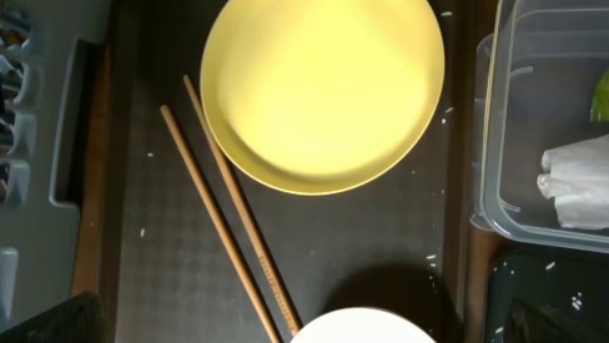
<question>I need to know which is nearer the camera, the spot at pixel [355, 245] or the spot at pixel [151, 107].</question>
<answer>spot at pixel [355, 245]</answer>
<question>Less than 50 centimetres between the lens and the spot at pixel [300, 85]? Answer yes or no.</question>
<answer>Yes.</answer>
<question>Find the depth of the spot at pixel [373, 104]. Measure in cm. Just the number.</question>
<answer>30.7</answer>
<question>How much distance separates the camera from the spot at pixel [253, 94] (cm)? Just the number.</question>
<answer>33.2</answer>
